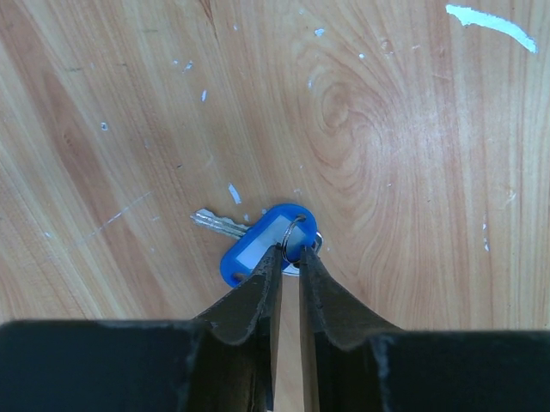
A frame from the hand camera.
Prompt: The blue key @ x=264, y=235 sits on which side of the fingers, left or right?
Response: left

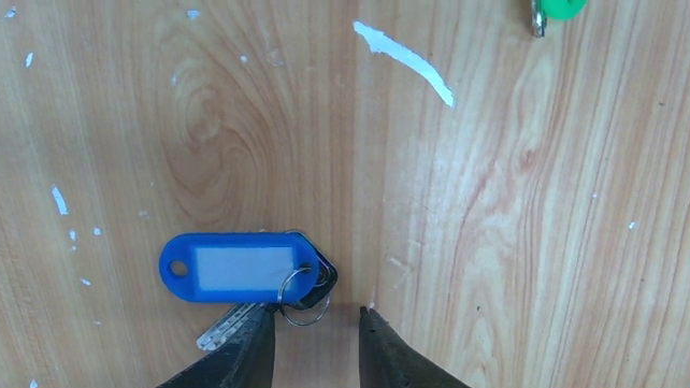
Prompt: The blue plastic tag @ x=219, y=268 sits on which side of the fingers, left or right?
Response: left

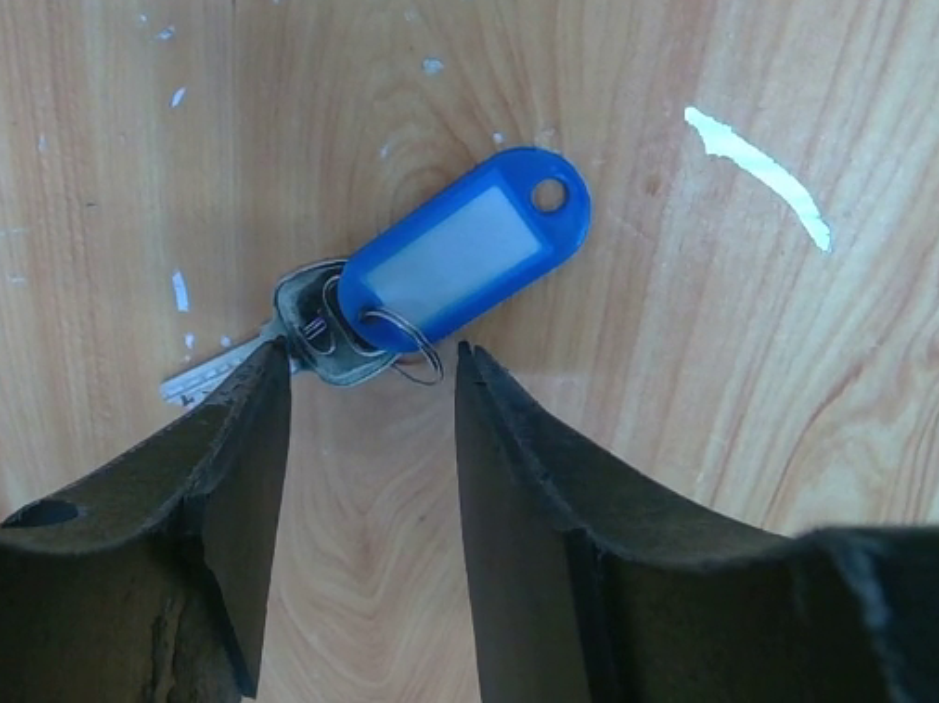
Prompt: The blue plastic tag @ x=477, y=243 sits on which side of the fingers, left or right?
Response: right

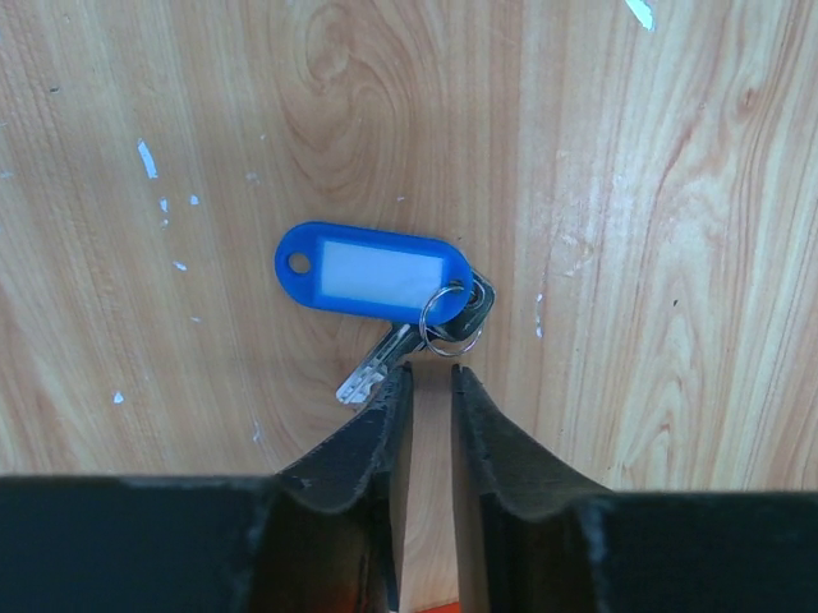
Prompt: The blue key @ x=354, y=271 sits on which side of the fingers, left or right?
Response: left

